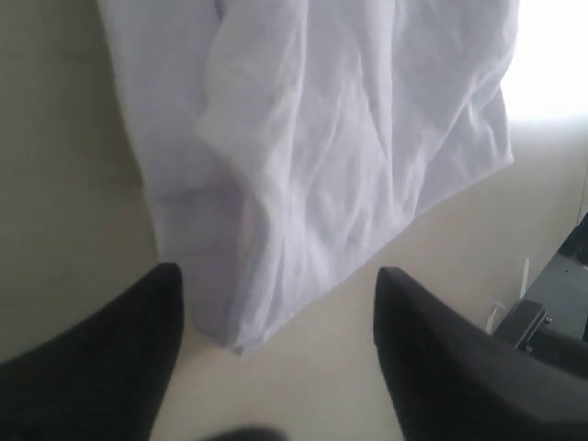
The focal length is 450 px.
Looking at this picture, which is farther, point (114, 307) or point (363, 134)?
point (363, 134)

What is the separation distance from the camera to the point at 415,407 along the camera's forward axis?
9.2 cm

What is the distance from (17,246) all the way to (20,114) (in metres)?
0.034

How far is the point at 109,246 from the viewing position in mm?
136

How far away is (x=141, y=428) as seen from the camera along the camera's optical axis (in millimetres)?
88

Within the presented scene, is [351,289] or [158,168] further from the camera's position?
[351,289]

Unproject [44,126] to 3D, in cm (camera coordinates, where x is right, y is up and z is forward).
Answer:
(-6.4, 1.9, 11.7)

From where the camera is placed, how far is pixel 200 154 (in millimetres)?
152

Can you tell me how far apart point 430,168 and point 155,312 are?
6.78 inches

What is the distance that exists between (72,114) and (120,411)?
3.14 inches

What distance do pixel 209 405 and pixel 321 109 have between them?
0.124m

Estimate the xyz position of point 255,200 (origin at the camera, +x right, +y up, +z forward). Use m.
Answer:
(-0.009, 0.000, 0.116)

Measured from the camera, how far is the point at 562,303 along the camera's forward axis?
4.385ft

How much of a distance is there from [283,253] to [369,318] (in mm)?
151

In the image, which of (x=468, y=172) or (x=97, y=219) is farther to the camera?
(x=468, y=172)

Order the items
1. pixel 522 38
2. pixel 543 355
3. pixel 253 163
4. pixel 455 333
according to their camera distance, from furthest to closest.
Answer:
pixel 543 355
pixel 522 38
pixel 253 163
pixel 455 333

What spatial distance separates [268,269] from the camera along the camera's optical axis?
0.126 meters

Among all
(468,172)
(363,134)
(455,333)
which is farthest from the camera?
(468,172)

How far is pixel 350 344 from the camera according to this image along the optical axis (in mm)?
257

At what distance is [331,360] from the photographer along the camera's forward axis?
245 mm

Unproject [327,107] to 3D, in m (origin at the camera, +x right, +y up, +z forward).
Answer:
(0.012, 0.031, 0.149)

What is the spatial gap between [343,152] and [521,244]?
0.419 meters

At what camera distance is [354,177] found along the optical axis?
0.165 metres
